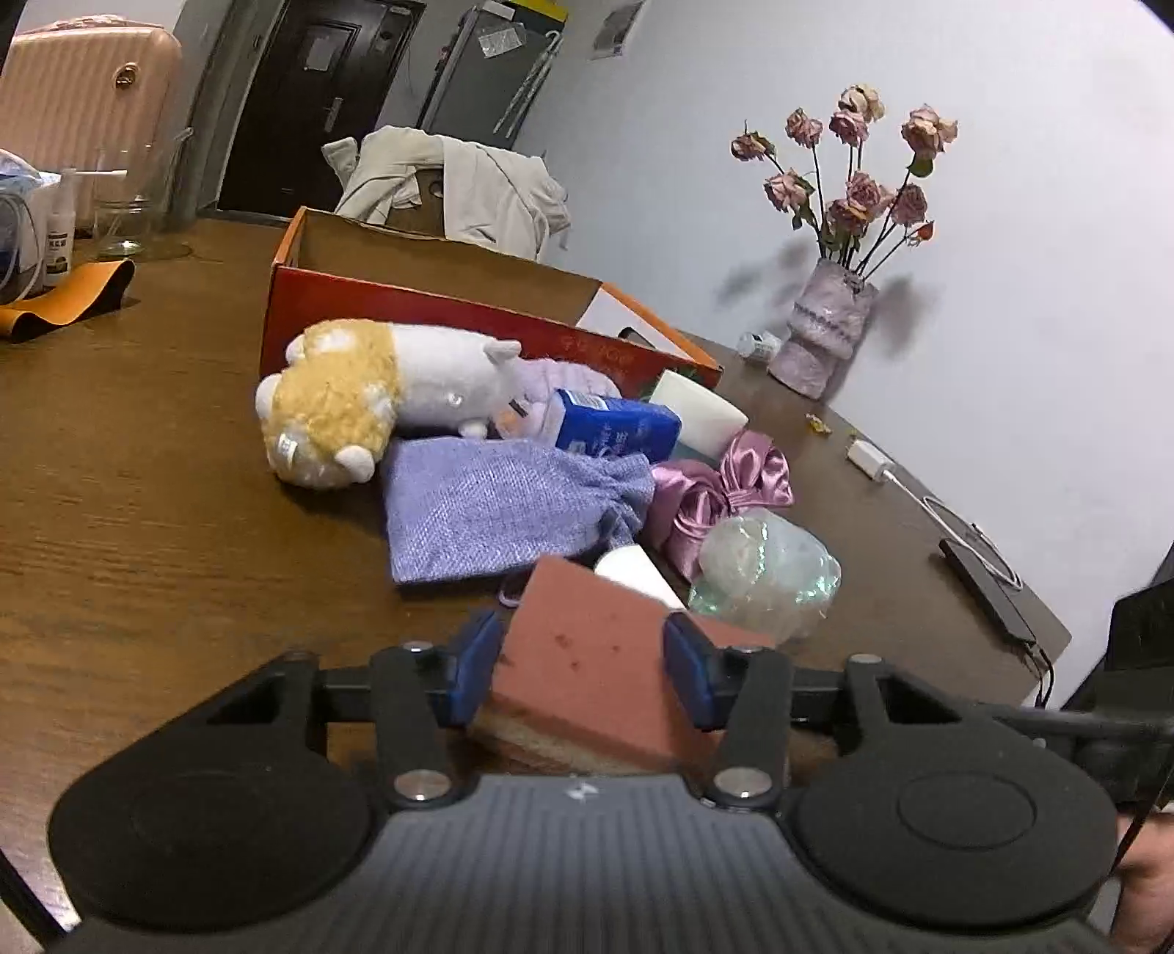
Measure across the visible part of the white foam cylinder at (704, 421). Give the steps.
Actual size ~ 5.5 cm
Endpoints: (653, 390), (732, 439)
Size in the image = sqrt((732 - 653)**2 + (439 - 390)**2) = 93 px
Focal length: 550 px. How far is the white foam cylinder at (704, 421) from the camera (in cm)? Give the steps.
Depth = focal length * actual size / size in the image = 550 * 5.5 / 93 = 32.5 cm
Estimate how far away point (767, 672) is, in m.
0.093
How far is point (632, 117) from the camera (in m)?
1.622
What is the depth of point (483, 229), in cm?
113.2
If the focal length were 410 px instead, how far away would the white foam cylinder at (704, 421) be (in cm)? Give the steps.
Depth = focal length * actual size / size in the image = 410 * 5.5 / 93 = 24.2 cm
